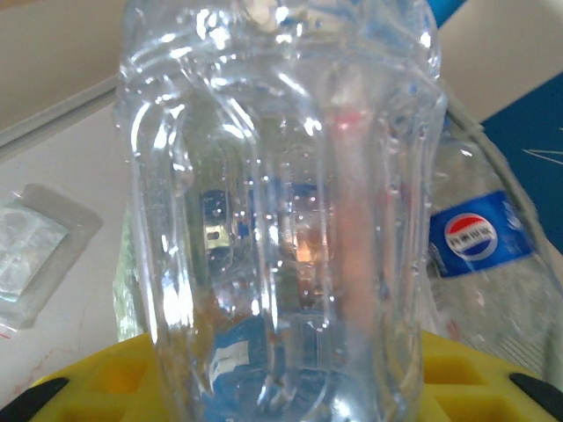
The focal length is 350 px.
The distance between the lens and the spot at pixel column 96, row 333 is 14.2 inches.
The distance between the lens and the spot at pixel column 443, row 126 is 9.4 inches.
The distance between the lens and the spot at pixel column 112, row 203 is 16.1 inches.
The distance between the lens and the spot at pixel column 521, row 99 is 15.7 inches.
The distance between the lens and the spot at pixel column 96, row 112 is 17.3 inches.
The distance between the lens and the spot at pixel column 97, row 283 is 14.8 inches.
